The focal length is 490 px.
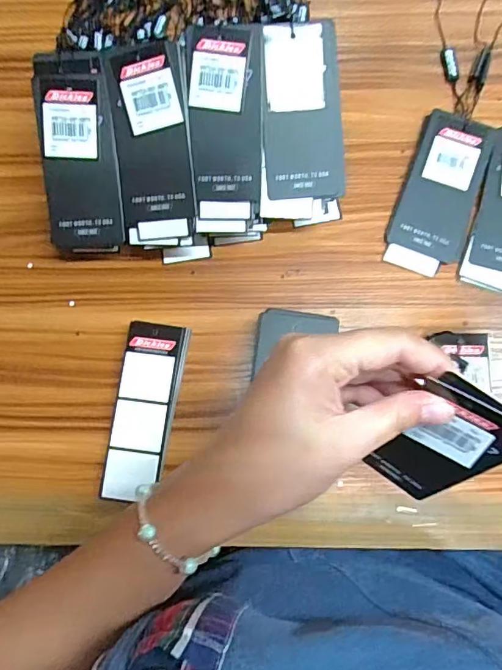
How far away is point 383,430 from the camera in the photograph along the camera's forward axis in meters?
0.211

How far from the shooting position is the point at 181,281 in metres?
0.359

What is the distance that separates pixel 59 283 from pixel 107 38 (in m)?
0.200

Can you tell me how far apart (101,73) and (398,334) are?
10.14 inches

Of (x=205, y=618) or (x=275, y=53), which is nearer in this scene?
(x=205, y=618)

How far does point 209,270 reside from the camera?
0.361 meters

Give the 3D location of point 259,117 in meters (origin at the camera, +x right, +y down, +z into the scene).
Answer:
(0.006, -0.144, 0.322)

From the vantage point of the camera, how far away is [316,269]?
35.9cm

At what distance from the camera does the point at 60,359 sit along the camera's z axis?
34.8cm

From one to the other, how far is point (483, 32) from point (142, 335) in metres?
0.362

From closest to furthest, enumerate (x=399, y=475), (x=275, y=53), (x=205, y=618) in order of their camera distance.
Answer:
(x=205, y=618)
(x=399, y=475)
(x=275, y=53)

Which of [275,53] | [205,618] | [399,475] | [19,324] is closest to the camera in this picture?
[205,618]

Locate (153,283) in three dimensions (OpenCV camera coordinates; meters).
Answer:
(-0.072, -0.037, 0.359)

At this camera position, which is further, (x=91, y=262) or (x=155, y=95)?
(x=91, y=262)

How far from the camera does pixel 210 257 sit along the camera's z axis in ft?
1.195

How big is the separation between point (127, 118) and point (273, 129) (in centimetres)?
9.6

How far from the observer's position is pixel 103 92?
0.318 m

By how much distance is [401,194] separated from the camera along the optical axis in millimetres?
360

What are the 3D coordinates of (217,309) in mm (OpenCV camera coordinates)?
(-24, -18, 354)

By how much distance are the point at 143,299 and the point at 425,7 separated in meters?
0.332

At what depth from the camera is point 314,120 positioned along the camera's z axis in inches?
12.83

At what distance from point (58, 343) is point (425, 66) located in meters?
0.356

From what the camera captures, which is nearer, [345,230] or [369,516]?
[369,516]
